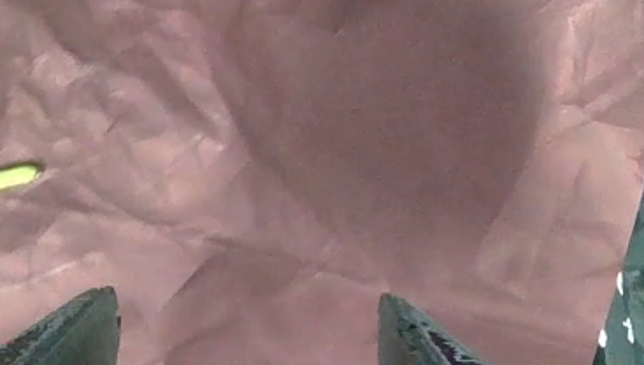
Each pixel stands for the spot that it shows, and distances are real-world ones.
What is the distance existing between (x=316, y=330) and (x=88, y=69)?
10.2 cm

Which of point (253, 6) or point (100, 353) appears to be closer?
point (100, 353)

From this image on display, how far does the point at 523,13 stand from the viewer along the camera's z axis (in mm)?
220

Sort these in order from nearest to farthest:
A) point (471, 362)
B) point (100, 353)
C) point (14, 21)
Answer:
1. point (471, 362)
2. point (100, 353)
3. point (14, 21)

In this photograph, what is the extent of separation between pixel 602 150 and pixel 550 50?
0.03 meters

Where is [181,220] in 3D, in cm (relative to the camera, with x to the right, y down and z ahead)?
(-4.1, 1.1, 22.1)

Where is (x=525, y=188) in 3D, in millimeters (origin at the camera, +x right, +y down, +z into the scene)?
(59, 2, 226)

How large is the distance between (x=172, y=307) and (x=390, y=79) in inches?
3.65

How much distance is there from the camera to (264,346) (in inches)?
8.92

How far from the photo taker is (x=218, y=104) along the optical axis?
0.714 feet

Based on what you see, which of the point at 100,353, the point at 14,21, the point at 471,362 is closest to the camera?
the point at 471,362

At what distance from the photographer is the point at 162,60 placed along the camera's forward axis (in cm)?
21.6

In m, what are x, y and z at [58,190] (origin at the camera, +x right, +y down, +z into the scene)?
(-0.077, 0.002, 0.218)

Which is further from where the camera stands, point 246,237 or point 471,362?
point 246,237

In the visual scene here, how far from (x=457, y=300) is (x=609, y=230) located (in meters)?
0.05

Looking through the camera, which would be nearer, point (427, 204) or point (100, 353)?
point (100, 353)

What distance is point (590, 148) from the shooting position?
22.5 cm

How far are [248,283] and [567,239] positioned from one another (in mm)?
95

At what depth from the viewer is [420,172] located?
224 mm

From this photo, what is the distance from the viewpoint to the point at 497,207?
0.741ft

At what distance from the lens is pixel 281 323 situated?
0.23m

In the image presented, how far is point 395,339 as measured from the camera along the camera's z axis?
124 mm
